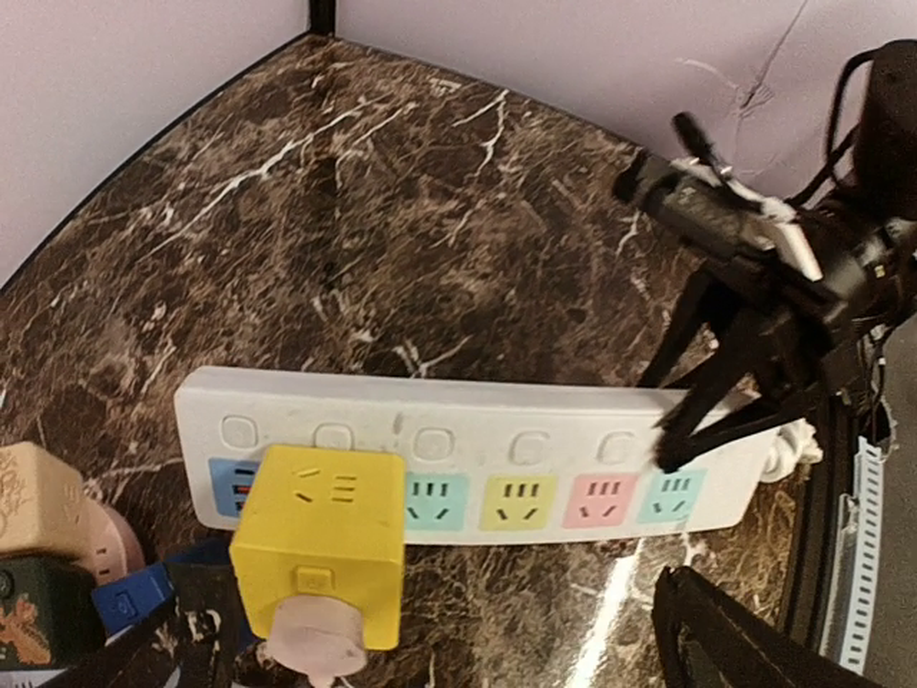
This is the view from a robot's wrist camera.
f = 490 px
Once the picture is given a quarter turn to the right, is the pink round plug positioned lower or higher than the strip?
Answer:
higher
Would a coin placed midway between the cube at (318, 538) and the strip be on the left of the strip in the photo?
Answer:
yes
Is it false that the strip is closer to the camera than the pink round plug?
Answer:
yes
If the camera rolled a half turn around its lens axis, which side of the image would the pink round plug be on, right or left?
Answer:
right
